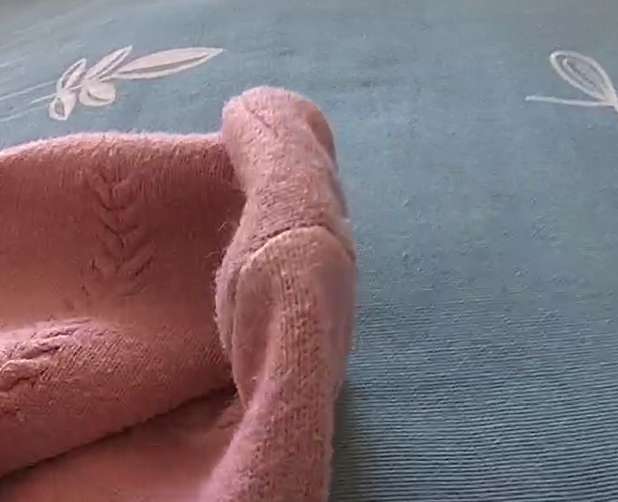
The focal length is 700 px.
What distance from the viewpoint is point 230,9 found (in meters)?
0.454

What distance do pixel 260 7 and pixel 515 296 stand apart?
11.87 inches

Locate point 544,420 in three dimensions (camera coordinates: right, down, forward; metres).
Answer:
(0.069, 0.048, 0.191)

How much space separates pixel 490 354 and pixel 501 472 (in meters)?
0.042

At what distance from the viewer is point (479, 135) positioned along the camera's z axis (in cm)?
30.0

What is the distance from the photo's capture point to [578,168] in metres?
0.273

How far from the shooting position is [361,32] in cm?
39.4

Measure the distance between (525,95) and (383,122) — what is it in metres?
0.071

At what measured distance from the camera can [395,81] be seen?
0.344 m

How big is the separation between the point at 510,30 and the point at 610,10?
7.4 centimetres

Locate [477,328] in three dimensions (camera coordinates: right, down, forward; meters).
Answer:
(0.054, 0.024, 0.221)

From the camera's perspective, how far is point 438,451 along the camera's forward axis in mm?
190

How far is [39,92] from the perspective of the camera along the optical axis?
428 millimetres

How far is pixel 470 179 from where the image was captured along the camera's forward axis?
27.8 centimetres

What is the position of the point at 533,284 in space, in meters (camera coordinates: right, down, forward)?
(0.077, 0.010, 0.231)

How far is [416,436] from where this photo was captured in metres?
0.195

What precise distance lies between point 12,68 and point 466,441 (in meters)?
0.433
